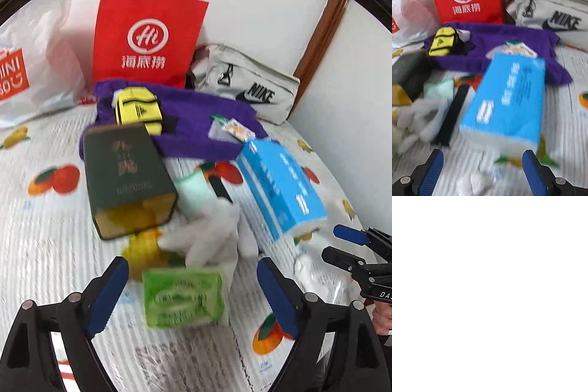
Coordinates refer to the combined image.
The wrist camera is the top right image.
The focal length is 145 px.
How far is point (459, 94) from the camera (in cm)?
26.5
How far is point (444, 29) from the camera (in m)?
0.34
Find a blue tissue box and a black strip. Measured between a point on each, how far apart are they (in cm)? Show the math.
Blue tissue box: pixel (506, 100), depth ~ 16.3 cm
Black strip: pixel (454, 114), depth ~ 23.7 cm
Gap in the image plane ~ 7.6 cm
Depth gap = 23.7 - 16.3 = 7.4 cm
Total distance = sqrt(gap in the image plane**2 + depth gap**2) = sqrt(7.6**2 + 7.4**2) = 10.6 cm
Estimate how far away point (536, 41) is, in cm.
34.0
